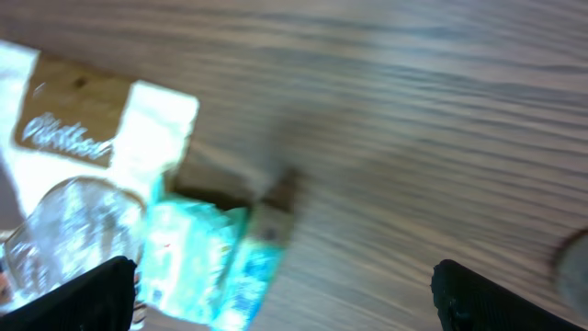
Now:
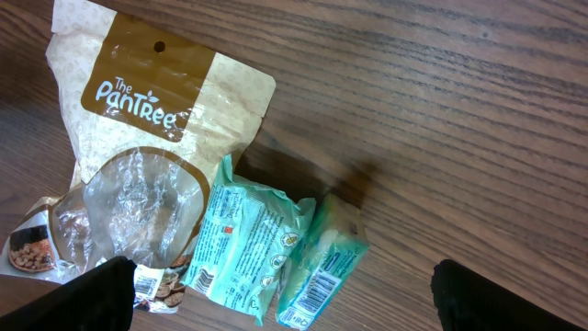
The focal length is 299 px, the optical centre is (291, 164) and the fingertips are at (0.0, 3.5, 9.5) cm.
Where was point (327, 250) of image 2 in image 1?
[246, 257]
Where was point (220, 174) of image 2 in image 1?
[152, 194]
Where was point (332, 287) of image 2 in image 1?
[258, 291]
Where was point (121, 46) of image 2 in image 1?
[45, 84]
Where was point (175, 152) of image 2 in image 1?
[108, 177]
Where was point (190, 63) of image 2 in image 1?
[111, 94]
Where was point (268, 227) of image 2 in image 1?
[201, 240]
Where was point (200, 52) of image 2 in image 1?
[120, 82]
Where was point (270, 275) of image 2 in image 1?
[213, 284]
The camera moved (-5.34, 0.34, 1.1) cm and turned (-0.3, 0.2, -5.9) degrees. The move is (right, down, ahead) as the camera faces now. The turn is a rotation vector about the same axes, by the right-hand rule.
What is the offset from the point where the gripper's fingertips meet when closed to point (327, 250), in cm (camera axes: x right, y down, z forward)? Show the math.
In image 1: (246, 257)
Lens distortion: small
Without the rotation = (246, 257) rotated by (0.3, -0.2, 5.9) degrees = (236, 250)
Shift in x = 236 − 327 = -91 px
Pixels from centre = 236 − 291 = -55 px
Depth = (focal length × move right − pixels from centre × move ahead) ÷ shift = (299 × (-5.34) − (-55) × 1.1) ÷ (-91) = (-1596.66 − (-60.5)) ÷ (-91) = -1536.16 ÷ (-91) = 16.9 cm
Right of the camera = (x − centre x) × depth ÷ focal length = (327 − 291) × 16.9 ÷ 299 = 2.0 cm
Down from the camera = (y − centre y) × depth ÷ focal length = (250 − 164) × 16.9 ÷ 299 = 4.9 cm
Offset = (right, down, depth) − fingertips = (2.0, 4.9, 16.9) − (0.0, 3.5, 9.5) = (2.0, 1.4, 7.4) cm
Would closing now pinch that exact spot? no
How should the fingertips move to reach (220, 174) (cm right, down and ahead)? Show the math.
In image 1: (152, 194)
Lens distortion: small
Without the rotation = (152, 194) rotated by (0.3, -0.2, 5.9) degrees = (149, 178)
Shift in x = 149 − 220 = -71 px
Pixels from centre = 149 − 291 = -142 px
Depth = (focal length × move right − pixels from centre × move ahead) ÷ shift = (299 × (-5.34) − (-142) × 1.1) ÷ (-71) = (-1596.66 − (-156.2)) ÷ (-71) = -1440.46 ÷ (-71) = 20.3 cm
Right of the camera = (x − centre x) × depth ÷ focal length = (220 − 291) × 20.3 ÷ 299 = -4.8 cm
Down from the camera = (y − centre y) × depth ÷ focal length = (174 − 164) × 20.3 ÷ 299 = 0.7 cm
Offset = (right, down, depth) − fingertips = (-4.8, 0.7, 20.3) − (0.0, 3.5, 9.5) = (-4.8, -2.8, 10.8) cm
Would closing now pinch that exact spot? no
